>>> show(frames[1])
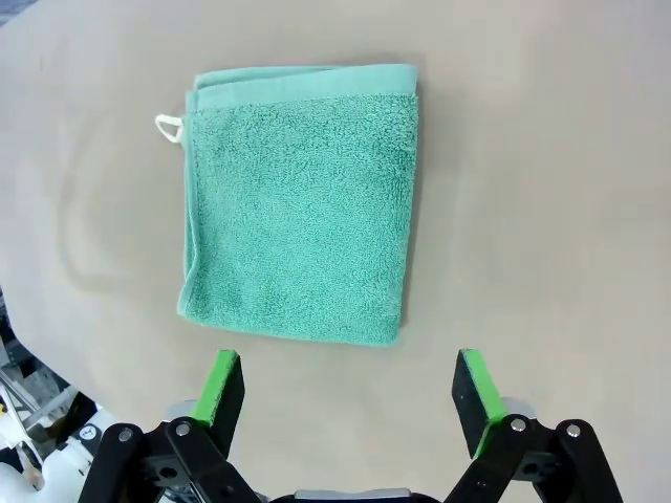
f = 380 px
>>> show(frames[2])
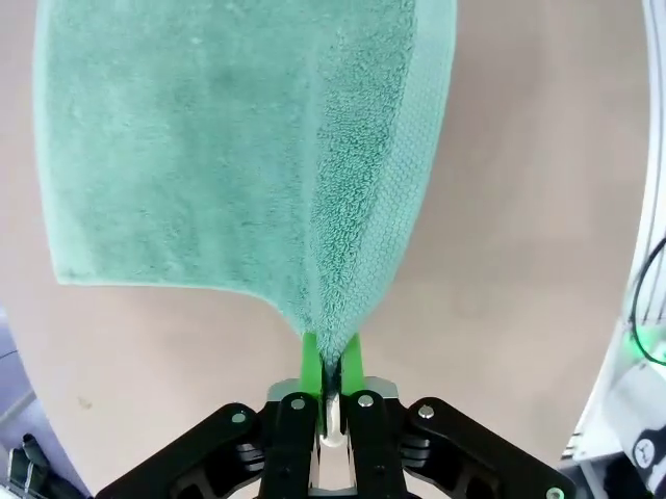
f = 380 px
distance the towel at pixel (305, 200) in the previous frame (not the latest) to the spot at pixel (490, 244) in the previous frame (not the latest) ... 13 cm
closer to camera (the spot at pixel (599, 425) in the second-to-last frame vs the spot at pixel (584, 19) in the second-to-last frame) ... the spot at pixel (584, 19) in the second-to-last frame
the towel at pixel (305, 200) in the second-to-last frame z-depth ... 26 cm
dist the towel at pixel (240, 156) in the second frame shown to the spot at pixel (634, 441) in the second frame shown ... 53 cm
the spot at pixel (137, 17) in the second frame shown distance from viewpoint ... 20 cm
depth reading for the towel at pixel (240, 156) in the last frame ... 23 cm
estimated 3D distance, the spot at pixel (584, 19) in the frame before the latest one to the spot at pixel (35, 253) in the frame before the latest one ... 67 cm
